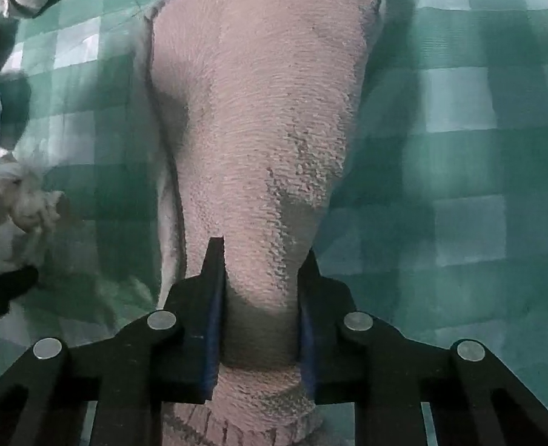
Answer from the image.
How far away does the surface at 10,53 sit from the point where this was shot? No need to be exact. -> Approximately 19cm
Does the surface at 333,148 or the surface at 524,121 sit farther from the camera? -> The surface at 524,121
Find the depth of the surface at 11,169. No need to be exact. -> Approximately 13cm
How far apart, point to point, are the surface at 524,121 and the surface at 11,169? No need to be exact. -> Approximately 23cm
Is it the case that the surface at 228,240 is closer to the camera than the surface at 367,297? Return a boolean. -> True
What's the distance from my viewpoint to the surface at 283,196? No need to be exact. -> Approximately 10cm
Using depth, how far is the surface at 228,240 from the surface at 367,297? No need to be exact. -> Approximately 9cm
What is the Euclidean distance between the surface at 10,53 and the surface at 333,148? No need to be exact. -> Approximately 24cm
